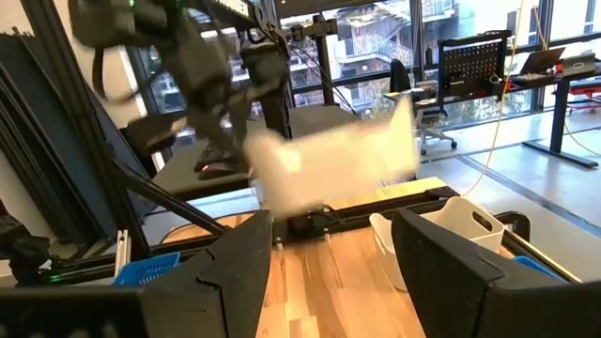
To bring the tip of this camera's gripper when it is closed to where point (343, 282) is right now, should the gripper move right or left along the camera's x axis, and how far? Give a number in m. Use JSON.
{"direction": "right", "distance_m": 0.055}

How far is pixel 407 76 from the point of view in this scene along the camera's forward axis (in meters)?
3.282

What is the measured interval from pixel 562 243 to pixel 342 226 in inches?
71.46

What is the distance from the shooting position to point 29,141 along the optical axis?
7.195ft

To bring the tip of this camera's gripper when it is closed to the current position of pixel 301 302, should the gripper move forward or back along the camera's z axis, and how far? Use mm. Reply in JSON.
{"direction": "forward", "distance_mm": 401}

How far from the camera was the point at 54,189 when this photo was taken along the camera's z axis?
2.368 m

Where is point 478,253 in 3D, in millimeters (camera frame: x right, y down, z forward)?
(40, 20, 71)

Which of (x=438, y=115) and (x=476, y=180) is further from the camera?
(x=438, y=115)

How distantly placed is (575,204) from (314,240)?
2366 mm

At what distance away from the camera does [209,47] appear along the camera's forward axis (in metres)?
0.318

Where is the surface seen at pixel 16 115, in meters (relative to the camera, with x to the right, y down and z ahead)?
(-2.027, -0.374, 2.100)

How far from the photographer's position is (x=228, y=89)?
330 mm

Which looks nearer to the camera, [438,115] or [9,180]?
[9,180]

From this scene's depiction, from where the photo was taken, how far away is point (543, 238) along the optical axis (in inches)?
72.65

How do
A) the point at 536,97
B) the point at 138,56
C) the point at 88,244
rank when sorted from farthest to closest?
1. the point at 536,97
2. the point at 138,56
3. the point at 88,244

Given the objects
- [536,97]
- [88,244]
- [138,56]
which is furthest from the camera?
[536,97]

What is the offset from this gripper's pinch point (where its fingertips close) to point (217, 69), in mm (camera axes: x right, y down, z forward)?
(-105, -124, 211)

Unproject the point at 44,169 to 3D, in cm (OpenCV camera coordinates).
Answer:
(-199.9, 0.6, 229.0)

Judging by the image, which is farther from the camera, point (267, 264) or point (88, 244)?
point (88, 244)

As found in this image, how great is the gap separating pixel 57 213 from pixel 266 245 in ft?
10.076

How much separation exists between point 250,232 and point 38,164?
9.692 ft

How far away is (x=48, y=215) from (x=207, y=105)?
2.907 metres

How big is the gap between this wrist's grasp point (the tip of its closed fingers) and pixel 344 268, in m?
0.499

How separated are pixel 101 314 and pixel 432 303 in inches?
2.89

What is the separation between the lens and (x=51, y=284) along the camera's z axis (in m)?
0.670

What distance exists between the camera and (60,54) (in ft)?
1.691

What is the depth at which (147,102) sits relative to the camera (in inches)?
132.37
